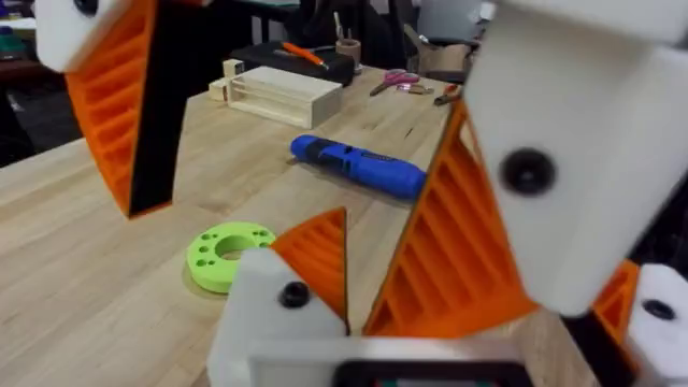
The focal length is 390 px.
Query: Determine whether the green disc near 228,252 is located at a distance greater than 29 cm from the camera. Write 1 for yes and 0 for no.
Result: 1
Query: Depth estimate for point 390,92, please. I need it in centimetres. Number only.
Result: 86.5
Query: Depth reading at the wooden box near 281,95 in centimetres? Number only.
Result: 70.1
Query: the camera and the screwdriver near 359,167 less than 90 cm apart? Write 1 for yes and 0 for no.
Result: 1
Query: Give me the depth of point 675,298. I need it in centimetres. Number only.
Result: 17.3
